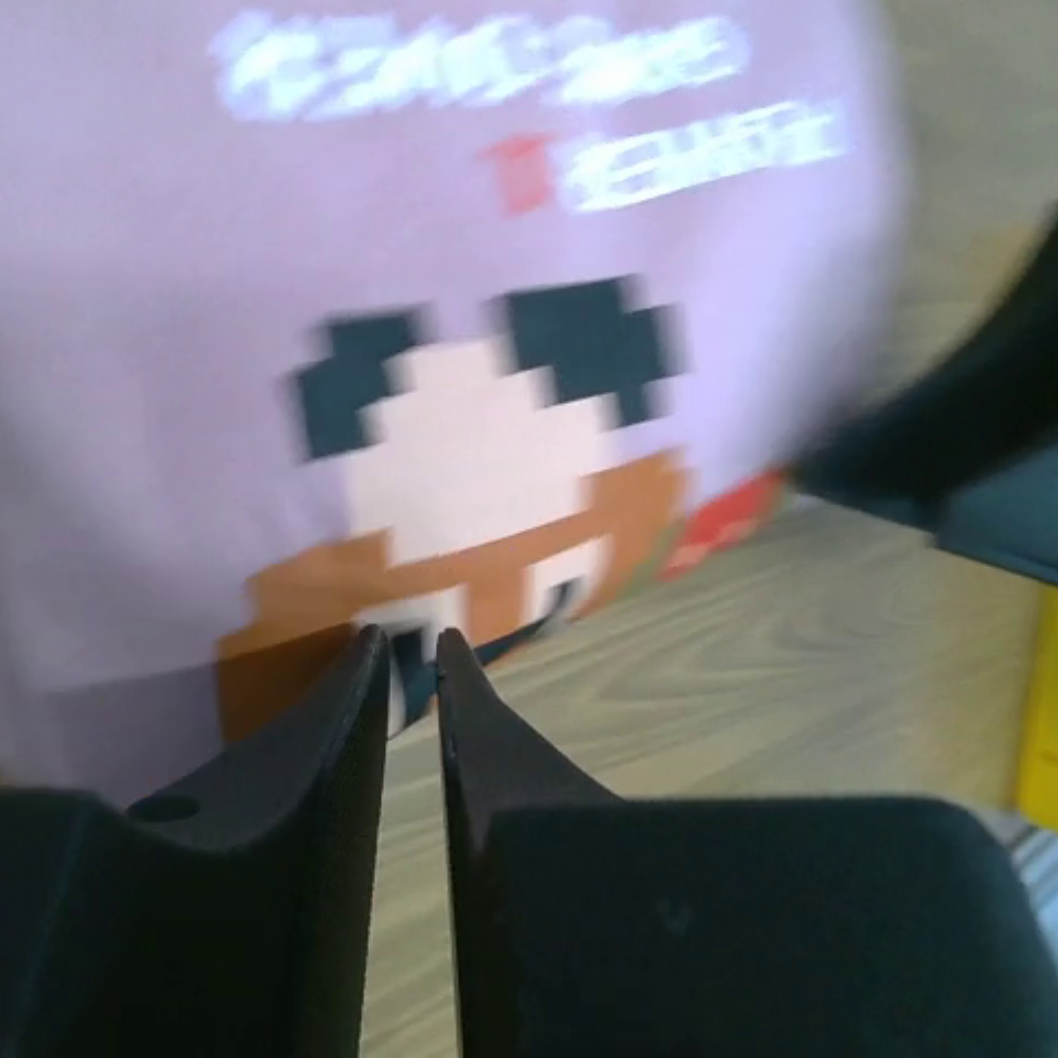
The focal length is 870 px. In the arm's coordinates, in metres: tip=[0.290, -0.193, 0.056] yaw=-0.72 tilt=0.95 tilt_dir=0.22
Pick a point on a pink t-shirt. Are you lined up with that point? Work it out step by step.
Pink t-shirt: pixel (395, 265)
Spot straight below the gripper: (368, 634)
Offset right in the picture ≈ 0.005 m
Offset up in the picture ≈ 0.066 m
Picture right, in the arm's axes = (cos(yaw), sin(yaw)) = (cos(-0.72), sin(-0.72)) = (0.752, -0.659)
Picture up, in the arm's axes = (-sin(yaw), cos(yaw)) = (0.659, 0.752)
Move = offset right * picture right + offset up * picture up = 0.005 * (0.752, -0.659) + 0.066 * (0.659, 0.752) = (0.047, 0.046) m
New position = tip + move = (0.290, -0.193) + (0.047, 0.046) = (0.337, -0.147) m
Length of the move = sqrt(0.047^2 + 0.046^2) = 0.066 m
Lined up (within 0.02 m)? 0.066 >= 0.02, so no
